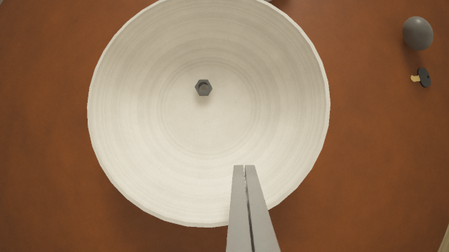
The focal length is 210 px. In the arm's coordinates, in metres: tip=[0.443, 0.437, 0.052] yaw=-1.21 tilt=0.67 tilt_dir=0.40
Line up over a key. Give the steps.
Key: at (422, 78)
Spot straight below the gripper: (241, 164)
Offset right in the picture ~ 0.227 m
Offset up in the picture ~ 0.091 m
Picture right, in the arm's axes = (cos(yaw), sin(yaw)) = (cos(-1.21), sin(-1.21)) = (0.353, -0.936)
Picture up, in the arm's axes = (-sin(yaw), cos(yaw)) = (0.936, 0.353)
Move = offset right * picture right + offset up * picture up = 0.227 * (0.353, -0.936) + 0.091 * (0.936, 0.353) = (0.165, -0.180) m
New position = tip + move = (0.443, 0.437) + (0.165, -0.180) = (0.608, 0.257) m
Length of the move = sqrt(0.165**2 + (-0.180)**2) = 0.244 m
Lined up already (within 0.02 m)? 0.244 >= 0.02, so no
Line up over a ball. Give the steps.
Ball: at (417, 33)
Spot straight below the gripper: (241, 164)
Offset right in the picture ~ 0.204 m
Offset up in the picture ~ 0.133 m
Picture right, in the arm's axes = (cos(yaw), sin(yaw)) = (cos(-1.21), sin(-1.21)) = (0.353, -0.936)
Picture up, in the arm's axes = (-sin(yaw), cos(yaw)) = (0.936, 0.353)
Move = offset right * picture right + offset up * picture up = 0.204 * (0.353, -0.936) + 0.133 * (0.936, 0.353) = (0.197, -0.144) m
New position = tip + move = (0.443, 0.437) + (0.197, -0.144) = (0.640, 0.293) m
Length of the move = sqrt(0.197**2 + (-0.144)**2) = 0.244 m
Lined up already (within 0.02 m)? 0.244 >= 0.02, so no
